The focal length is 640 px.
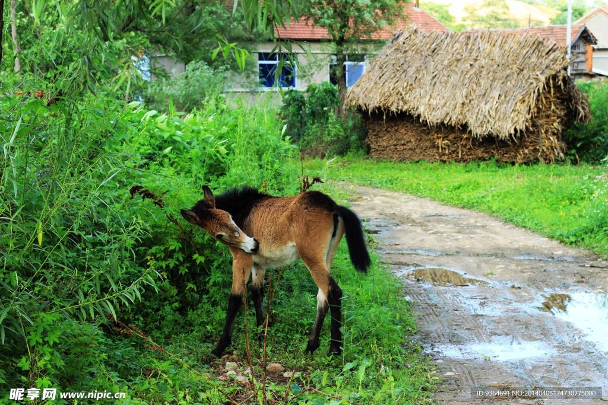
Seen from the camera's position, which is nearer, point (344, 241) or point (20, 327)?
point (20, 327)

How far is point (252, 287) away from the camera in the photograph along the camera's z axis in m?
5.23

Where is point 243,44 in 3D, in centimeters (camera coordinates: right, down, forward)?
(-207, -538, 2186)

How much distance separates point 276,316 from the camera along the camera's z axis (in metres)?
5.38

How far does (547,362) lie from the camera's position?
4.79m

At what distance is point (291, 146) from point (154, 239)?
2993mm

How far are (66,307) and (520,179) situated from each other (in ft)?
38.5

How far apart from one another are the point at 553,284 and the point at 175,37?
4.96 m

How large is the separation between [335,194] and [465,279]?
426 centimetres

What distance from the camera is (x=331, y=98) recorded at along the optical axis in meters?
20.3

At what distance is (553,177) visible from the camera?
13547 millimetres

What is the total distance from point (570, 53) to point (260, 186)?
30.4 meters

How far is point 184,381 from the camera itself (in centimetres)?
411

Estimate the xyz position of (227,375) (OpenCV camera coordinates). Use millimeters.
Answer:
(-539, 1210, 4512)

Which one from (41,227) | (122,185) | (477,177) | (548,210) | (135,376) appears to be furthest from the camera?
(477,177)

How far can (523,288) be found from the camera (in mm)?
6684

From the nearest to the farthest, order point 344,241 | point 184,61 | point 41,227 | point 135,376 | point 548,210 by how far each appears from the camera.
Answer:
point 41,227, point 135,376, point 344,241, point 548,210, point 184,61

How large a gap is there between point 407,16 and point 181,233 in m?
17.6

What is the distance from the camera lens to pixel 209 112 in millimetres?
8594

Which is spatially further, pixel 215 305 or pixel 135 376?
pixel 215 305

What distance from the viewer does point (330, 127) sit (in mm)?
19062

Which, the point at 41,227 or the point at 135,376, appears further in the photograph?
the point at 135,376

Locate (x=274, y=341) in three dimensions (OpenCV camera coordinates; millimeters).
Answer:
(-230, 1094, 5051)
